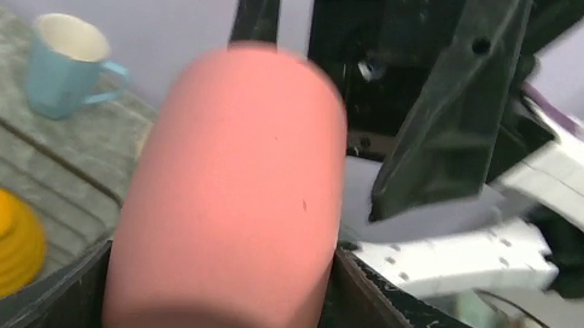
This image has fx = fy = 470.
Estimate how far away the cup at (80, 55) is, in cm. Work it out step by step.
Actual span ≈ 11.6 cm
Endpoints: (71, 114), (86, 21)
Span in pixels = √((86 - 71)² + (114 - 21)²) = 94 px
Distance = focal length · actual span / span in pixels = 470 · 11.6 / 94 = 58.0 cm
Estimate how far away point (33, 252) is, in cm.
43.5
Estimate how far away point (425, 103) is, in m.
0.179
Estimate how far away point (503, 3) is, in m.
0.183
